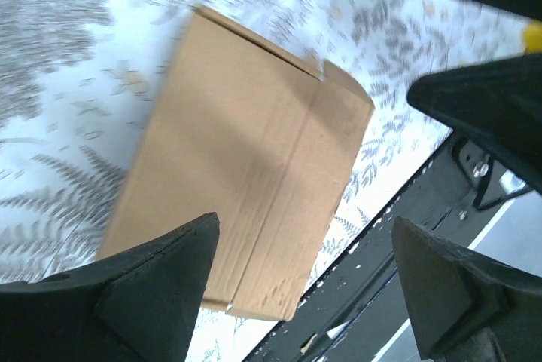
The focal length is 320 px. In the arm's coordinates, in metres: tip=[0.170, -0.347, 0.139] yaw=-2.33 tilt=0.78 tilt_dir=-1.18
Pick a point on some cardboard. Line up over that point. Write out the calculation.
Cardboard: pixel (254, 133)
Going straight down, the gripper lands at: (260, 192)
Error right in the image ≈ -0.003 m
Error up in the image ≈ 0.040 m
Image right, in the arm's axes = (cos(yaw), sin(yaw)) = (cos(-2.33), sin(-2.33)) = (-0.688, -0.725)
Image up, in the arm's axes = (-sin(yaw), cos(yaw)) = (0.725, -0.688)
Move = error right * image right + error up * image up = -0.003 * (-0.688, -0.725) + 0.040 * (0.725, -0.688) = (0.031, -0.025) m
New position = tip + move = (0.170, -0.347) + (0.031, -0.025) = (0.201, -0.372) m
Length of the move = sqrt(0.031^2 + (-0.025)^2) = 0.040 m
Already lined up (within 0.02 m)? 0.040 >= 0.02, so no
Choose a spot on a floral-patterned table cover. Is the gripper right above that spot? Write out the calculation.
Floral-patterned table cover: pixel (79, 52)
Going straight down, the gripper lands at: (260, 192)
Error right in the image ≈ -0.109 m
Error up in the image ≈ 0.093 m
Image right, in the arm's axes = (cos(yaw), sin(yaw)) = (cos(-2.33), sin(-2.33)) = (-0.688, -0.725)
Image up, in the arm's axes = (-sin(yaw), cos(yaw)) = (0.725, -0.688)
Move = error right * image right + error up * image up = -0.109 * (-0.688, -0.725) + 0.093 * (0.725, -0.688) = (0.142, 0.015) m
New position = tip + move = (0.170, -0.347) + (0.142, 0.015) = (0.312, -0.332) m
Length of the move = sqrt(0.142^2 + 0.015^2) = 0.143 m
Lined up (within 0.02 m)? 0.143 >= 0.02, so no
